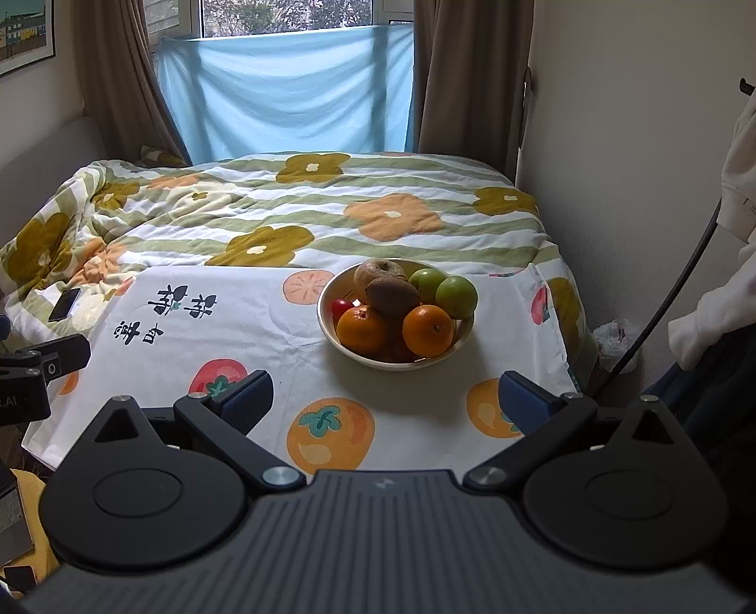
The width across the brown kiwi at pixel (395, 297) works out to 5.7 centimeters.
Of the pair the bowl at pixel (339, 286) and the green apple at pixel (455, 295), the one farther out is the bowl.
